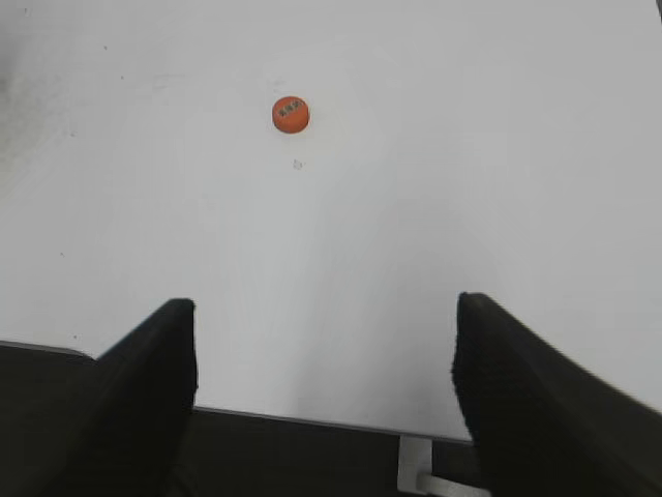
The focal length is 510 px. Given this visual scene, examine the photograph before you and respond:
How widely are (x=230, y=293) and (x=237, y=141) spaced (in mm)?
131

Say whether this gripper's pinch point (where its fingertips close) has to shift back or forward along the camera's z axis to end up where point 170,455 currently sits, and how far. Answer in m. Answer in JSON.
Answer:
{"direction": "back", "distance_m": 0.019}

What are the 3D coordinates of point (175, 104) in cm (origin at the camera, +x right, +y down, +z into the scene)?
(-13.2, -10.5, 42.8)

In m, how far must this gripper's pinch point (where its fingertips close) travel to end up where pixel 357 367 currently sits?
0.22

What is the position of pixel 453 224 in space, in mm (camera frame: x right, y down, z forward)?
(91, -4, 383)

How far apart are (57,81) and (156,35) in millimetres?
94

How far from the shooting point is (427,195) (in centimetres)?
39.4

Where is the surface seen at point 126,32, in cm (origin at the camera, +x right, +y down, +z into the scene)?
(-18.7, -17.8, 46.3)

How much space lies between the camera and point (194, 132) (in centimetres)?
41.4

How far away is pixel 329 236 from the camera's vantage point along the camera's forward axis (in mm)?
374

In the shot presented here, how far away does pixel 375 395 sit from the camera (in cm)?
32.2

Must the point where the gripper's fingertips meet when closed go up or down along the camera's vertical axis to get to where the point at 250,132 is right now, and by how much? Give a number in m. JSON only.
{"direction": "up", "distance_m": 0.105}

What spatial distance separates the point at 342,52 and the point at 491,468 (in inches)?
16.42

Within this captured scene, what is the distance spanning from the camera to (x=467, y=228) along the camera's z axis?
38.2 cm

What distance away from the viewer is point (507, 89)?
449 millimetres

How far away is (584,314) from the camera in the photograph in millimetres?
353

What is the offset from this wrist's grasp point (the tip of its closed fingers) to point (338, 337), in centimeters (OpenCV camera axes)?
(0.5, 4.6, 21.7)

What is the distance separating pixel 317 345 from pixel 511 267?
0.15 metres

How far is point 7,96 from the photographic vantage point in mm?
423

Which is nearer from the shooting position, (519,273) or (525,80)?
(519,273)

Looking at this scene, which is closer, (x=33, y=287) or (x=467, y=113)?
(x=33, y=287)

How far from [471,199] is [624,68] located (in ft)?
0.70

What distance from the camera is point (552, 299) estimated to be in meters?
0.36

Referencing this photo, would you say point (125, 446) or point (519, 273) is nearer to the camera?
point (125, 446)

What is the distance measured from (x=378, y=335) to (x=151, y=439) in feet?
0.84

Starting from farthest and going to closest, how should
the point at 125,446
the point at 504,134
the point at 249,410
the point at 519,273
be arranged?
the point at 504,134 > the point at 519,273 > the point at 249,410 > the point at 125,446

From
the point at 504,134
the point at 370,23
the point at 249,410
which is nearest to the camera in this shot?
the point at 249,410
